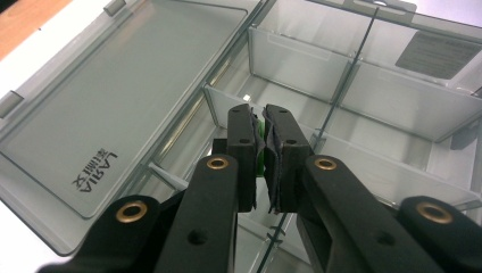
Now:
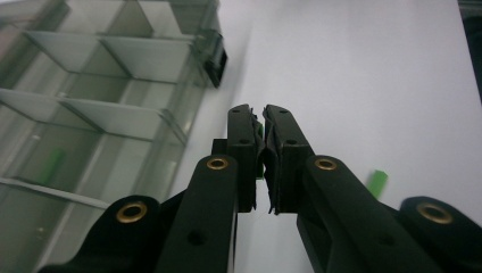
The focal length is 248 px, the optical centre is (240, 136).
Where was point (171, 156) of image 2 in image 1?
hidden
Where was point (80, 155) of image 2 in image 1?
hidden
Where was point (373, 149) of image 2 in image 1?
out of view
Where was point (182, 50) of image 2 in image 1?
[460, 105]
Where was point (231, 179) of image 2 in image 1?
on the gripper
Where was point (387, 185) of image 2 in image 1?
out of view
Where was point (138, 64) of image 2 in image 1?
[364, 96]
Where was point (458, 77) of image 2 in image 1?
out of view
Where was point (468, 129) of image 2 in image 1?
out of view
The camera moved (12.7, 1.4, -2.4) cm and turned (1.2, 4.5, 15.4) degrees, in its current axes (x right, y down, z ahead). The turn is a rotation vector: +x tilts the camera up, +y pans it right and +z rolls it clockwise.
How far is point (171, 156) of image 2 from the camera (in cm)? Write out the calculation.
In image 1: hidden, so can't triangulate
Depth by eye ~ 14.0 cm
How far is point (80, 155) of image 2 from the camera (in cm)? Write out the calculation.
In image 1: hidden, so can't triangulate
Depth by eye ~ 15.6 cm
